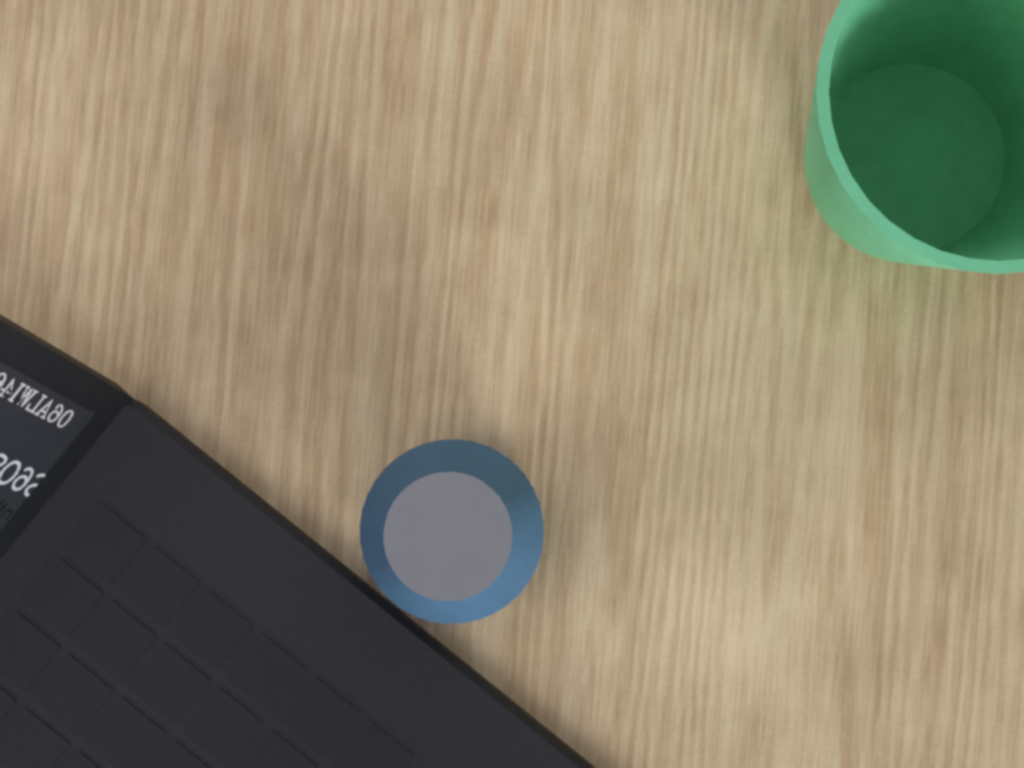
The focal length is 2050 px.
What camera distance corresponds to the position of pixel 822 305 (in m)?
0.584

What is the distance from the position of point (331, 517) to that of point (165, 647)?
0.192 feet

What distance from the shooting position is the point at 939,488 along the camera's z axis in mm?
582

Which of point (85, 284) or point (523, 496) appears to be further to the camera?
point (85, 284)

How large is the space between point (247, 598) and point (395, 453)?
58 millimetres

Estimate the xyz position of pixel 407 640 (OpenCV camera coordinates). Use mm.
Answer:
(-29, 71, 568)

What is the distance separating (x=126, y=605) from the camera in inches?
22.39

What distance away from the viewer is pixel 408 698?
22.36 inches

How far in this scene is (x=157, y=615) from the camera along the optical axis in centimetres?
56.8

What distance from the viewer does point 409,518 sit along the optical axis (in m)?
0.477

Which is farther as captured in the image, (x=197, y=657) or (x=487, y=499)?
(x=197, y=657)

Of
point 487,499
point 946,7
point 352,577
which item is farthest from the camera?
point 352,577

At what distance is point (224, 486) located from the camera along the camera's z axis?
570 millimetres

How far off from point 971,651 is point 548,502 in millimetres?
127

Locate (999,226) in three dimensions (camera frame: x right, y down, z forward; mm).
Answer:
(132, -43, 557)

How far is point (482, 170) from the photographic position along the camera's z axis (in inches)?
23.03

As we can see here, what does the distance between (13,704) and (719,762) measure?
19.8cm
